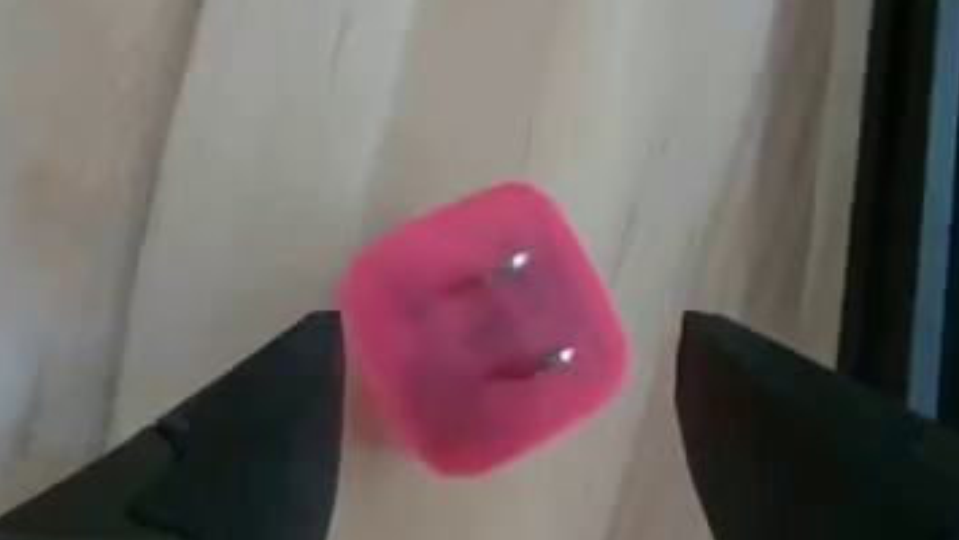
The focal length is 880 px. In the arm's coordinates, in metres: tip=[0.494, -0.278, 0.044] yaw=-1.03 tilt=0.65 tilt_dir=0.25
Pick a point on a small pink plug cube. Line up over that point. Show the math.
Small pink plug cube: pixel (487, 344)
Going straight down, the gripper lands at: (494, 366)
Gap right in the image ≈ -0.001 m
Gap up in the image ≈ 0.004 m
Image right, in the arm's axes = (cos(yaw), sin(yaw)) = (cos(-1.03), sin(-1.03)) = (0.515, -0.857)
Image up, in the arm's axes = (-sin(yaw), cos(yaw)) = (0.857, 0.515)
Move = gap right × image right + gap up × image up = -0.001 × (0.515, -0.857) + 0.004 × (0.857, 0.515) = (0.003, 0.003) m
Target = tip + move = (0.494, -0.278) + (0.003, 0.003) = (0.497, -0.275) m
Distance to move = √(0.003² + 0.003²) = 0.004 m
Already lined up (within 0.02 m)? 0.004 < 0.02, so yes
